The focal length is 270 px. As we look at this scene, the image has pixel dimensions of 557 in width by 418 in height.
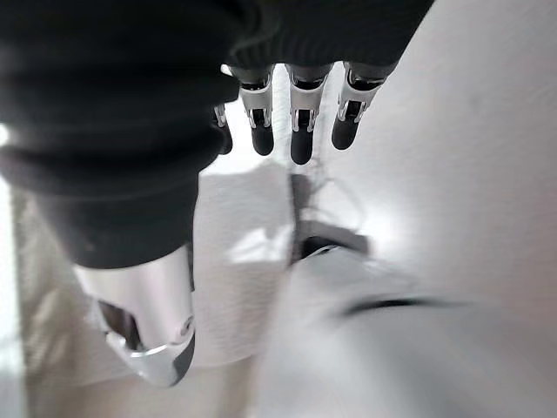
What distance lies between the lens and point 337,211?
0.56 metres

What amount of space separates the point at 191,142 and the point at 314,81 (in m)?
0.10

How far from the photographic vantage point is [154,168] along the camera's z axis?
0.210ft

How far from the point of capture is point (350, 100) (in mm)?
142

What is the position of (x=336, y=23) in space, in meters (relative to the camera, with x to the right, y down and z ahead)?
(0.018, -0.051, 0.071)

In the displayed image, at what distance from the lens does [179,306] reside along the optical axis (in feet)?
0.30

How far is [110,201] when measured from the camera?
6.4cm

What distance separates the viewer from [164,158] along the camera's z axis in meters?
0.07

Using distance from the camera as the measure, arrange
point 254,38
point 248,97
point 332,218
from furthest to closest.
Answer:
1. point 332,218
2. point 248,97
3. point 254,38

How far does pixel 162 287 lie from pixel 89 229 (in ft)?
0.09

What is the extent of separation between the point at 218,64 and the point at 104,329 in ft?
0.29

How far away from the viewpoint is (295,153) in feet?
0.63

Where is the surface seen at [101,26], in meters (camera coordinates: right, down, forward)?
(-0.029, -0.035, 0.049)

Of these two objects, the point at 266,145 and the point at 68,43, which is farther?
the point at 266,145

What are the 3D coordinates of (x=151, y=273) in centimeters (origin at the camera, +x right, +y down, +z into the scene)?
(-3.3, 1.5, 8.0)

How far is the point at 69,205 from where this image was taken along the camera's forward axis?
0.06 metres

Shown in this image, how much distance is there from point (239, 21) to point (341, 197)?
51.2cm

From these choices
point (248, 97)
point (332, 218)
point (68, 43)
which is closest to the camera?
point (68, 43)

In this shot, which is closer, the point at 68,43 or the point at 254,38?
the point at 68,43

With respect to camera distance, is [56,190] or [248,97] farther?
[248,97]

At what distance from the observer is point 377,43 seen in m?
0.08

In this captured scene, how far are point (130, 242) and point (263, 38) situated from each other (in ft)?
0.21

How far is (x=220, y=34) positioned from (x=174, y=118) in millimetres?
21
